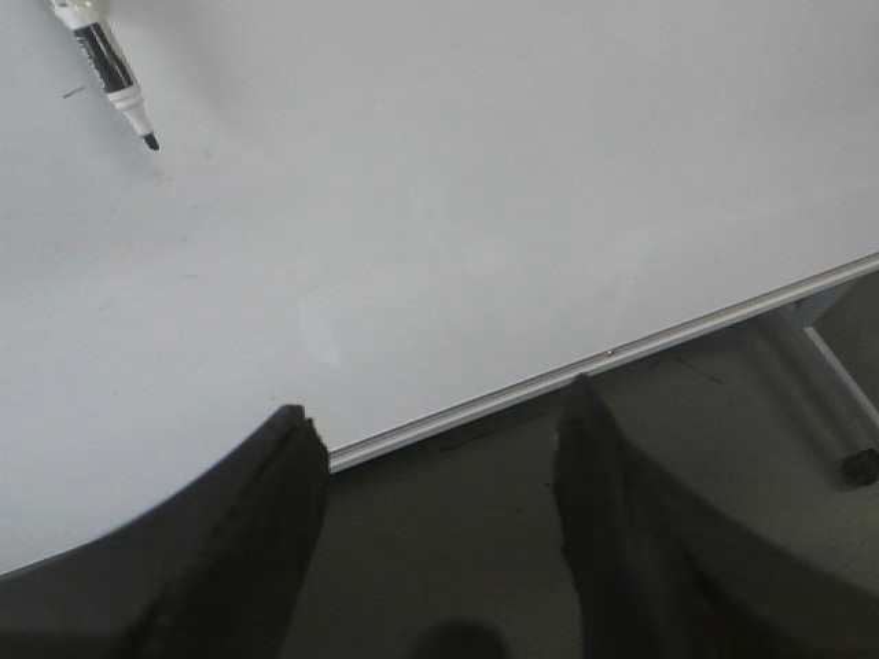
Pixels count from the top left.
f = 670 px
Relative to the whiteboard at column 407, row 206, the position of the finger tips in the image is lower.
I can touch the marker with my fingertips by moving 5 inches left, 2 inches up and 8 inches forward.
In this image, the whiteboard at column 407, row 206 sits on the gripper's left.
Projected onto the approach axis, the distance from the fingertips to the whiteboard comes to 11 inches.
